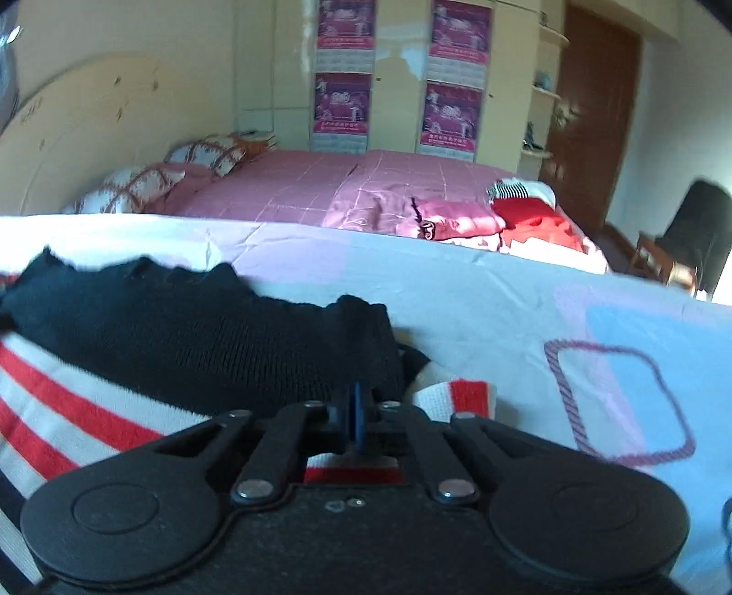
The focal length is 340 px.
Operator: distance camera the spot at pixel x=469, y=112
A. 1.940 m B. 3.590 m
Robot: A
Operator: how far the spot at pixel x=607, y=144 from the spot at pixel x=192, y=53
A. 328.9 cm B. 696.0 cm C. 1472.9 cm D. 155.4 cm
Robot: A
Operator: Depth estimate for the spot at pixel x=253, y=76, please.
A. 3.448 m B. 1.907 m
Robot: B
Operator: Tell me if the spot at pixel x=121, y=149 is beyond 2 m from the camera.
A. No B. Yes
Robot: A
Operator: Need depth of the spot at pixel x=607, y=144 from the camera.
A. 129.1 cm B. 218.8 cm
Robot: B
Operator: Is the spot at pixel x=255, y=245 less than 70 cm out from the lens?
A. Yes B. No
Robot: A
